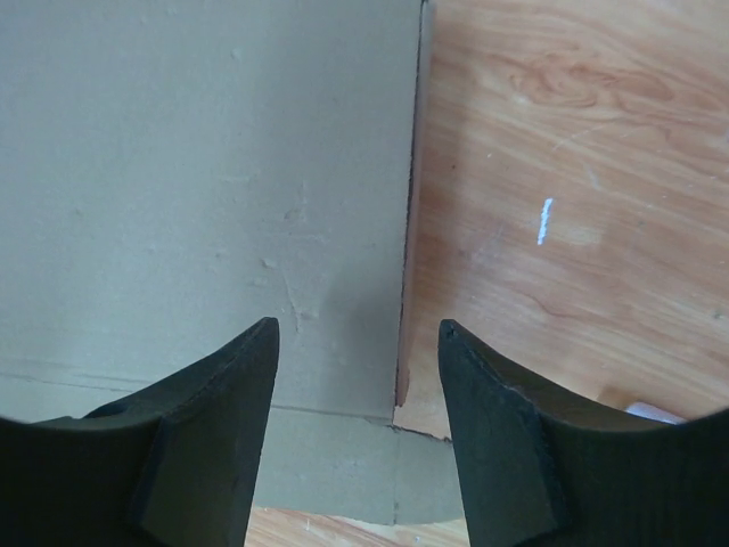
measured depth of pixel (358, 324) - 185 mm
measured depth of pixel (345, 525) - 291 mm
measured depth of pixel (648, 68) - 229 mm
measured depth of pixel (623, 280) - 246 mm
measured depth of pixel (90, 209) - 203 mm
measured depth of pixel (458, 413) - 118 mm
